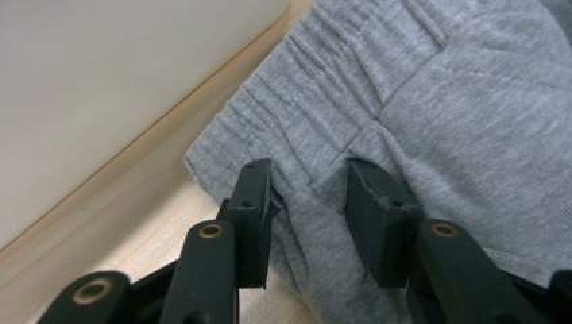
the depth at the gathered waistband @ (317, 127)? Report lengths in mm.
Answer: 108
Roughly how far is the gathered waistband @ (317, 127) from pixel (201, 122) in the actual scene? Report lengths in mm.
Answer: 65
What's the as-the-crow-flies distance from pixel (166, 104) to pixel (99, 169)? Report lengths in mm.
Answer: 44
